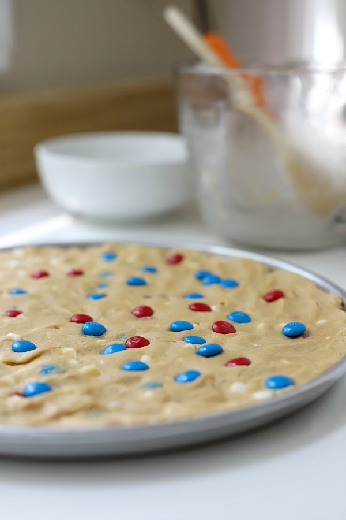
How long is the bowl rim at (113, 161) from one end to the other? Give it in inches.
Approx. 6.4 in.
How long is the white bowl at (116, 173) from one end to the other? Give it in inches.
Approx. 5.9 in.
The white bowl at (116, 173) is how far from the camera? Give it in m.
Approx. 0.954 m.
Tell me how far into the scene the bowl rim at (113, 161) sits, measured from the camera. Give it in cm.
Approx. 108.2 cm.
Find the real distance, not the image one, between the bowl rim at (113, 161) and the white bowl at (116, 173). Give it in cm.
Approx. 13.1 cm.
